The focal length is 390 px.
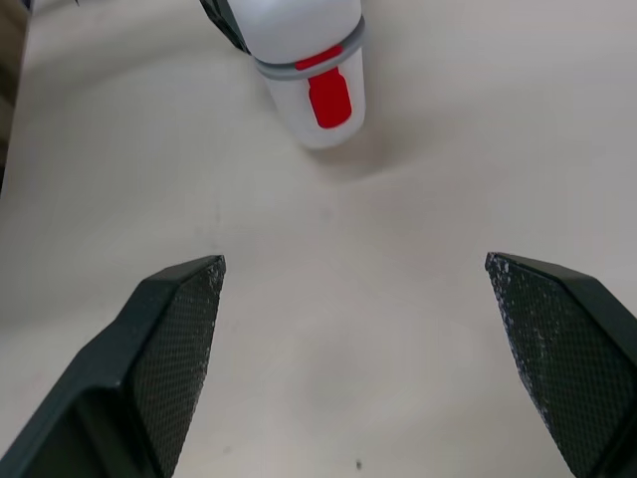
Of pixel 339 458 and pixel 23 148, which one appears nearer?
pixel 339 458

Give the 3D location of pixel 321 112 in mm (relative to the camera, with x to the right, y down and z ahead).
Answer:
(1, -54, 161)

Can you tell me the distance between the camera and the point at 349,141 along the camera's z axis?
20.2 cm

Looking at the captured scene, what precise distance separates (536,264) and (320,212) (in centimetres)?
11.6

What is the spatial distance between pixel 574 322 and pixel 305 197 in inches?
5.63

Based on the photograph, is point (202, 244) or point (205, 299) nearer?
point (205, 299)

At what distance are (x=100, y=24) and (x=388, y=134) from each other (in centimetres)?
25.3

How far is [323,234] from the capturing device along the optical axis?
0.601ft

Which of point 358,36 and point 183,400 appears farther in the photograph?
point 358,36

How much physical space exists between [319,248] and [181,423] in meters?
0.114

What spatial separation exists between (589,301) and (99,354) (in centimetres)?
8.1

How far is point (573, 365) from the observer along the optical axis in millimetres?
68

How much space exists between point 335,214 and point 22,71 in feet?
0.930

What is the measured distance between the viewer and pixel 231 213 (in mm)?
202

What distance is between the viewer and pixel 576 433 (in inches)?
2.66

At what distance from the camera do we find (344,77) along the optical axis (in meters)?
0.151

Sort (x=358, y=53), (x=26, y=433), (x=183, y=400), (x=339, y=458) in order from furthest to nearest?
1. (x=358, y=53)
2. (x=339, y=458)
3. (x=183, y=400)
4. (x=26, y=433)

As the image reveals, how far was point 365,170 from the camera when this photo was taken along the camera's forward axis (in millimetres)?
193

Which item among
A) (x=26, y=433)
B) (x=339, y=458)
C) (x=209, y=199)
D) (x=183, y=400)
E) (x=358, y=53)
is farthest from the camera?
(x=209, y=199)

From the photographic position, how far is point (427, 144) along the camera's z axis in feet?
0.625

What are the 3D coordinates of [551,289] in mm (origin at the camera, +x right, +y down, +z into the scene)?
(44, 9, 74)

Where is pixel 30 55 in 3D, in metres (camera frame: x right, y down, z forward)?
(-0.226, -0.145, 0.299)

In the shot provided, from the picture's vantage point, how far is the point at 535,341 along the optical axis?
0.263ft
